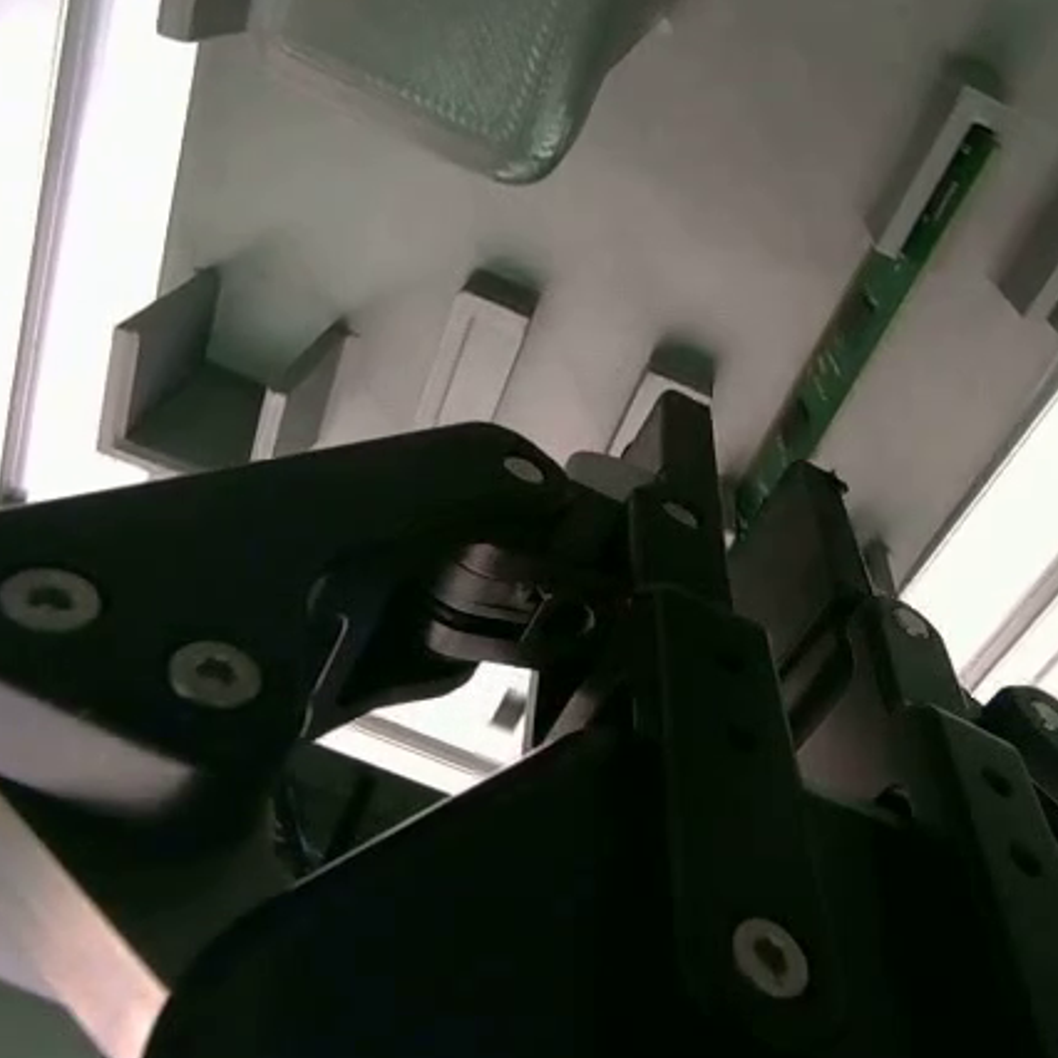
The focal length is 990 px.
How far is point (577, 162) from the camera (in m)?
0.219
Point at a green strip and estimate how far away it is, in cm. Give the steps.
Location: (885, 279)
Edge pixels: (741, 521), (976, 127)
Apparent span = √((976 - 741)² + (521 - 127)²) = 459 px
Actual span ≈ 10.6 cm
Depth = focal length × actual span / apparent span = 990 × 10.6 / 459 = 22.9 cm
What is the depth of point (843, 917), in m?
0.080
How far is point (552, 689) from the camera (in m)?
0.113
